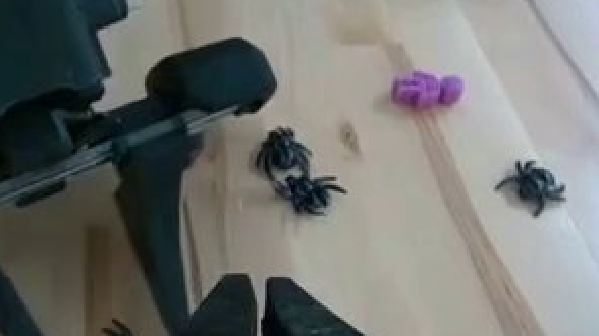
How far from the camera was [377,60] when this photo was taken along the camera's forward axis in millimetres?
370

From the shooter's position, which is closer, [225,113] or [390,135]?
[225,113]

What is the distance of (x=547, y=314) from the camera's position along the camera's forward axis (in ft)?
0.927

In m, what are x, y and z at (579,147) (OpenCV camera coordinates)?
(0.136, -0.009, 0.349)

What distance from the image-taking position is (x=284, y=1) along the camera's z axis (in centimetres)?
39.3

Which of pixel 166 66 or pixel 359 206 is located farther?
pixel 359 206

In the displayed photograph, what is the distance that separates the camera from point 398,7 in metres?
0.404

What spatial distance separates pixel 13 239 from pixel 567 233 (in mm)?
242

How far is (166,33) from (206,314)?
0.295 m

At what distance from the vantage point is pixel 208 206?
289 mm

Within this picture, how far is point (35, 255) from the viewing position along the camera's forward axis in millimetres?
258

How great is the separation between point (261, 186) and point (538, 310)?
0.414 ft

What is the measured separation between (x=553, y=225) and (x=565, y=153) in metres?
0.048

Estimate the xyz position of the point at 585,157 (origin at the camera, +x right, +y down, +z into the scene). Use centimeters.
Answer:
(13.8, -0.4, 34.6)

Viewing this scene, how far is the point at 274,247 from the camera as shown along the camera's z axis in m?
0.281

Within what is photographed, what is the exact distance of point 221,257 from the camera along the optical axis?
0.274m

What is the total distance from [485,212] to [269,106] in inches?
4.45

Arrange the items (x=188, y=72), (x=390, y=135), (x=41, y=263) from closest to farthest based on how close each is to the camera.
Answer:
(x=188, y=72)
(x=41, y=263)
(x=390, y=135)

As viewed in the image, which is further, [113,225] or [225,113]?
[113,225]

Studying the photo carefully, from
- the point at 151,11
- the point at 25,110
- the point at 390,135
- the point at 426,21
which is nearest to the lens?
the point at 25,110

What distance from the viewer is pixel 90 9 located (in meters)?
0.187

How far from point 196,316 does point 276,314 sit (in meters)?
0.011

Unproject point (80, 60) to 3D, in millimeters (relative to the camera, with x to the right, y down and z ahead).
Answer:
(-61, -30, 180)
